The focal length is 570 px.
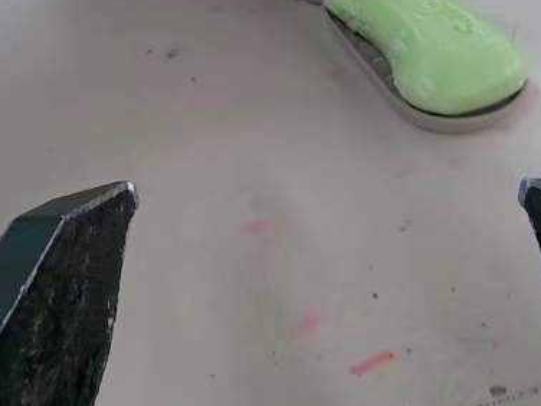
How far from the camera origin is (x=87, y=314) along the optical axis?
79 mm

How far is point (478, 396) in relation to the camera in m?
0.14

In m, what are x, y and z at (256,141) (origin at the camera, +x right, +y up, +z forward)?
(-0.005, 0.023, 0.203)

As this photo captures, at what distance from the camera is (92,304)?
0.08m

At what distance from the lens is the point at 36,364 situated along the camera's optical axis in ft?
0.22

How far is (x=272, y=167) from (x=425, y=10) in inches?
3.48

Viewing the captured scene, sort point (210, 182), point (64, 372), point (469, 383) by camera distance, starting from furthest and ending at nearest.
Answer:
point (210, 182)
point (469, 383)
point (64, 372)

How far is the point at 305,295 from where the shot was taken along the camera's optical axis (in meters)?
0.16

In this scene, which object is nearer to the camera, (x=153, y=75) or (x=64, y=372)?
(x=64, y=372)

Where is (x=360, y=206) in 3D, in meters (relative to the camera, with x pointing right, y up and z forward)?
(0.029, -0.001, 0.181)

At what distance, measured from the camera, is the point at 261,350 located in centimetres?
14.9

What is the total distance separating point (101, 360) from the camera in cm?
8.2

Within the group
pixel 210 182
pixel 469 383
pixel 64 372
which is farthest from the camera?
pixel 210 182

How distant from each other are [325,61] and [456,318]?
12.9cm

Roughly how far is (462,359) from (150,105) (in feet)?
0.47

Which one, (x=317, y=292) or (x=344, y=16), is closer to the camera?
(x=317, y=292)

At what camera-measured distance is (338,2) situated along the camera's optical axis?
9.12 inches

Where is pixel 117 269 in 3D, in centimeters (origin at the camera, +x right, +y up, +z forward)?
(-2.5, -1.1, 9.1)

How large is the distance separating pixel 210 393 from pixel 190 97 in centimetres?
12.1

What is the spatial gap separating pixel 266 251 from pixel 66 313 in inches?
3.95

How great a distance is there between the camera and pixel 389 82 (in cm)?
21.4

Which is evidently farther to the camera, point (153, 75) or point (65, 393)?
point (153, 75)

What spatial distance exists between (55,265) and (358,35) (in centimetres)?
18.6
